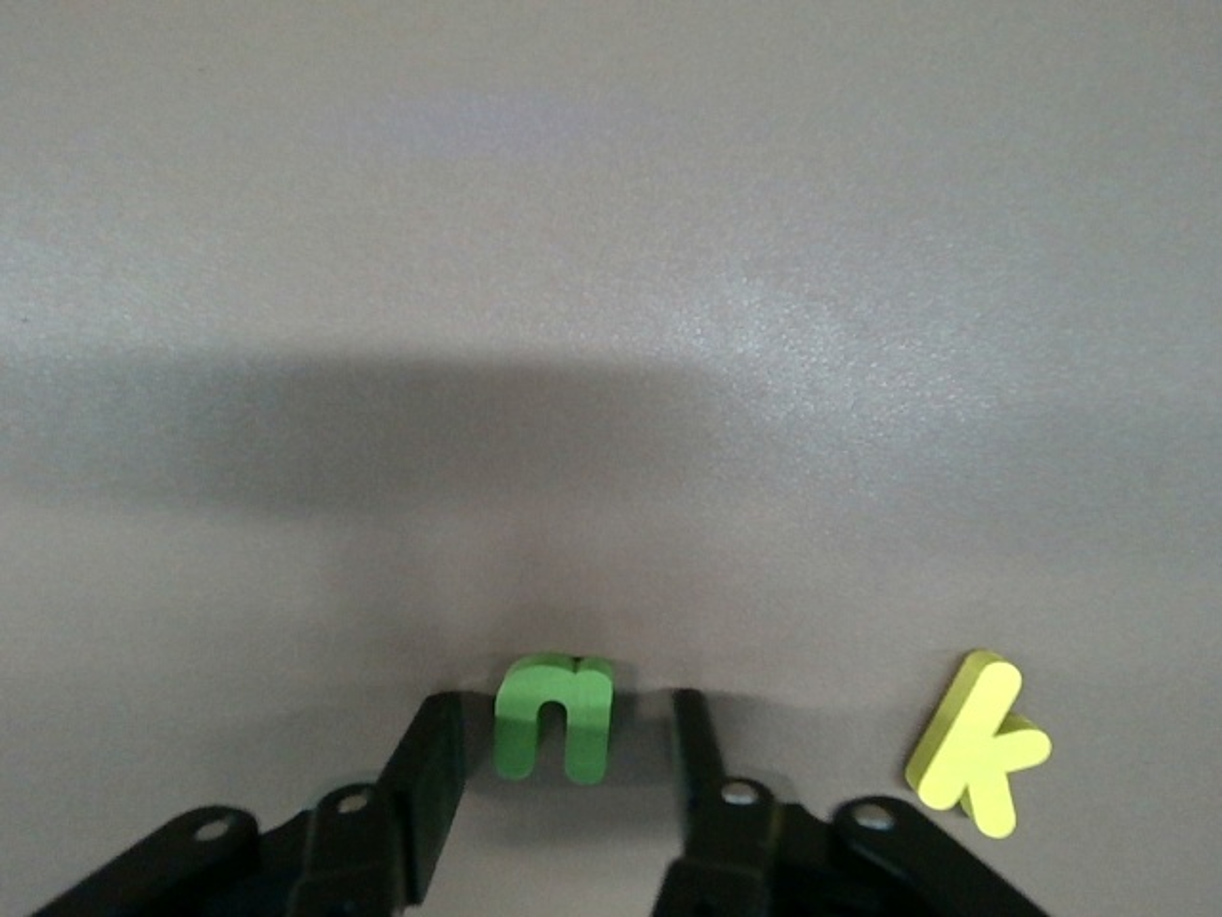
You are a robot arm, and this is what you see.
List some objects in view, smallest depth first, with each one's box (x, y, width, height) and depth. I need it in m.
green letter n: [495, 653, 118, 130], 0.147 m
yellow letter k: [905, 650, 147, 189], 0.148 m

